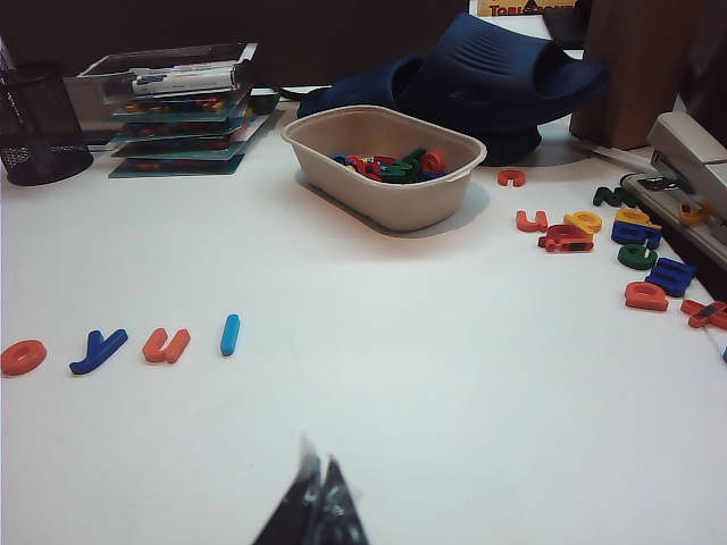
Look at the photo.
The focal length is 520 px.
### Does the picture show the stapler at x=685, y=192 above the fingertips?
yes

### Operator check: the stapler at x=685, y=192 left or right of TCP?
right

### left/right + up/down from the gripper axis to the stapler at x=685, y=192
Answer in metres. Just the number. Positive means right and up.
[0.238, -0.071]

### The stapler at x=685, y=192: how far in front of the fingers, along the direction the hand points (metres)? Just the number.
0.303

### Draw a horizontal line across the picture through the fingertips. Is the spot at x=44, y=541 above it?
no

